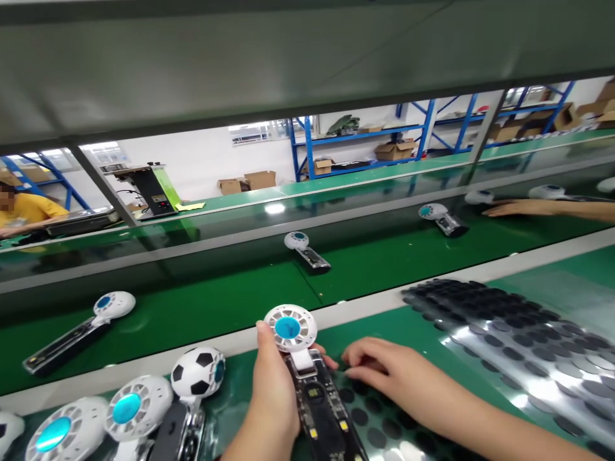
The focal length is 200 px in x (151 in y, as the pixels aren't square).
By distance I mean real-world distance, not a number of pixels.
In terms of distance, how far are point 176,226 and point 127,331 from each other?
0.816 m

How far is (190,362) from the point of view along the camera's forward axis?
21.5 centimetres

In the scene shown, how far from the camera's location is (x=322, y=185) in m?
2.916

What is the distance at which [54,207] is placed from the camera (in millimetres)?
954

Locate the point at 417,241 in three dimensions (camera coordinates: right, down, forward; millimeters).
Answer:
(276, 37, 593)

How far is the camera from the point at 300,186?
3.078 meters

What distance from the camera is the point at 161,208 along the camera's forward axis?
0.910 metres

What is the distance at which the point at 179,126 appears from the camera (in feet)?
2.549

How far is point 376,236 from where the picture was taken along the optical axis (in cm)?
62.3

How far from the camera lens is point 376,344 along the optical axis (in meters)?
0.248

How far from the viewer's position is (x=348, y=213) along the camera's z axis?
0.762m

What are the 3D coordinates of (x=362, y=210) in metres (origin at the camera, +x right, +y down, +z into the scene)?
(0.186, -0.096, 0.774)

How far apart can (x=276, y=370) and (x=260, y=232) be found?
509 mm

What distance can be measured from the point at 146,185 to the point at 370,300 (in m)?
1.095

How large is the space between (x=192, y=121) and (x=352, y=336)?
114.5 cm

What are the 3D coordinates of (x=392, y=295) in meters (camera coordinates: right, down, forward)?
(0.146, 0.153, 0.395)

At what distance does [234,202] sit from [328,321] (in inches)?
41.76
